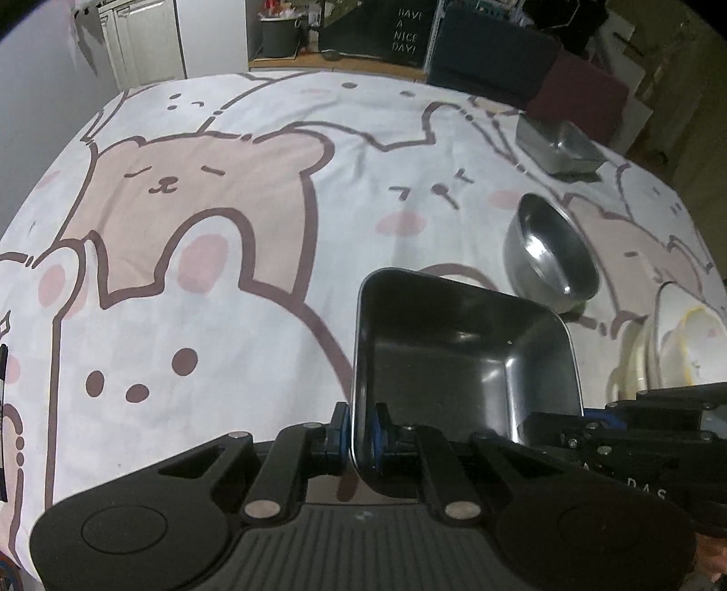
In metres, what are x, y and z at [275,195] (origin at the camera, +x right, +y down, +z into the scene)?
(-0.082, -0.128, 0.294)

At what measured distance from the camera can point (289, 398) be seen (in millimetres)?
218

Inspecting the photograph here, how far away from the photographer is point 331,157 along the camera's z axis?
0.326 meters

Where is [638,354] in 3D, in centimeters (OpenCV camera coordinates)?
(21.2, 1.7, 19.8)

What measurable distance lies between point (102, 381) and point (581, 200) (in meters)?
0.562

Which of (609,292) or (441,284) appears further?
(609,292)

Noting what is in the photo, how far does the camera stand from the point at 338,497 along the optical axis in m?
0.194

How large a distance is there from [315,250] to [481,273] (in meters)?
0.144

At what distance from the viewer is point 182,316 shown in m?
0.233

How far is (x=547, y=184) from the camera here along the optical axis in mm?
362

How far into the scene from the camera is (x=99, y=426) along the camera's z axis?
189mm

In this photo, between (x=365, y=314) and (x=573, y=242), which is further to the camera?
(x=573, y=242)

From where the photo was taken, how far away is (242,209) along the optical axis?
28.2cm

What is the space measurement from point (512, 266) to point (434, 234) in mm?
76

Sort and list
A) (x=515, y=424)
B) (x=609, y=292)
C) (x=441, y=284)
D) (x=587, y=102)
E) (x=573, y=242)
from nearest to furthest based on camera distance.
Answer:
(x=441, y=284), (x=515, y=424), (x=573, y=242), (x=609, y=292), (x=587, y=102)

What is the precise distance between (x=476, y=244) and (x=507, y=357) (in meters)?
0.135

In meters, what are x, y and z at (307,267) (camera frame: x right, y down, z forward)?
(-0.044, -0.051, 0.262)

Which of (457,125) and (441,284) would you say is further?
(457,125)

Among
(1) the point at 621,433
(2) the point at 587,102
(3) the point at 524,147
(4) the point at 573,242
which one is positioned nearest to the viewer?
(1) the point at 621,433

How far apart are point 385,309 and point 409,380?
0.133 feet

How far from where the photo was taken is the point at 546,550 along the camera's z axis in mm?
45

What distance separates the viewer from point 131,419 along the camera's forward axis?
0.196 metres

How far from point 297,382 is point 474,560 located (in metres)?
0.188
